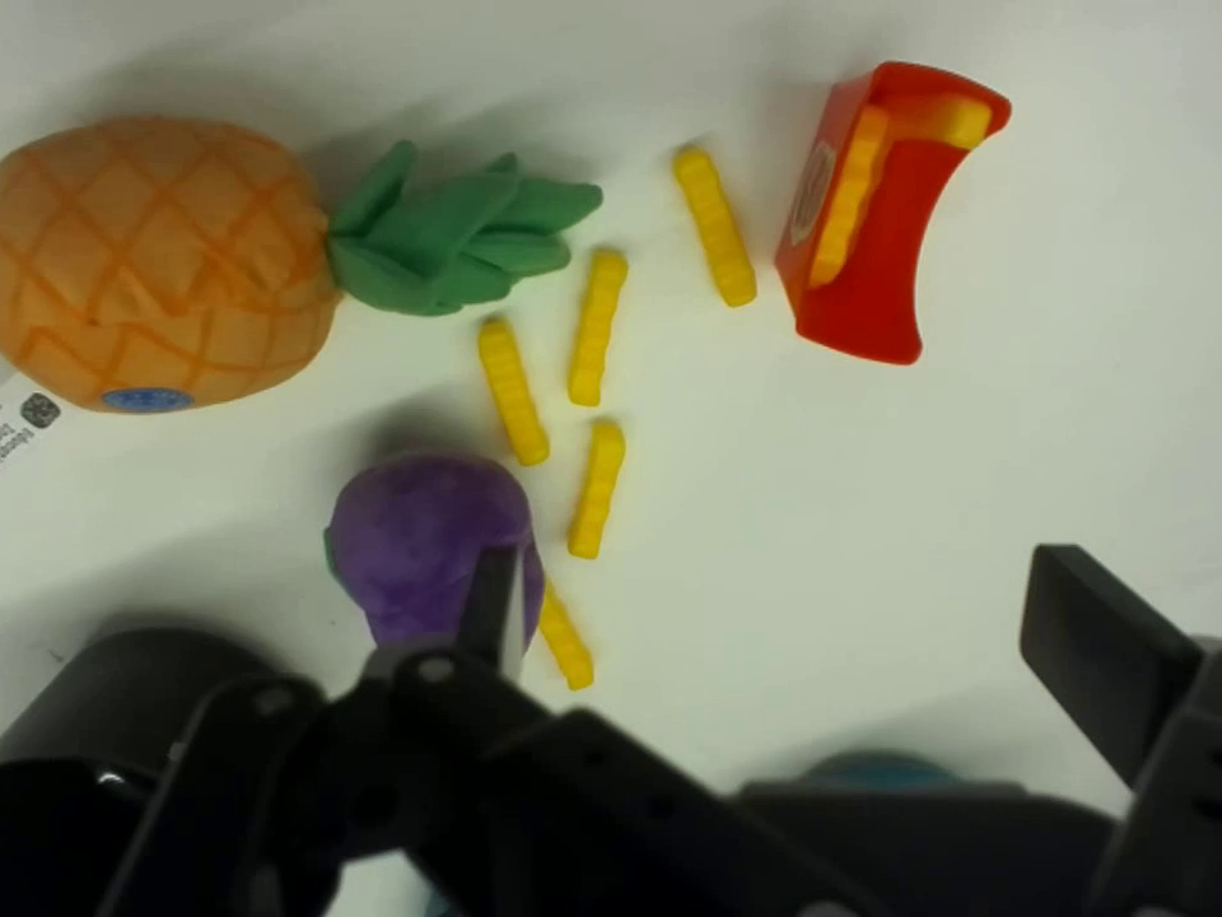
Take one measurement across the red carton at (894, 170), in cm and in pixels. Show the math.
Physical span ≈ 7.5 cm
Opposite edges: (829, 347), (933, 69)
Apparent span = √((933 - 829)² + (347 - 69)²) = 297 px
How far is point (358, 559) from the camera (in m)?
0.299
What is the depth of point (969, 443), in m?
0.351
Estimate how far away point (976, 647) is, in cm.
39.2
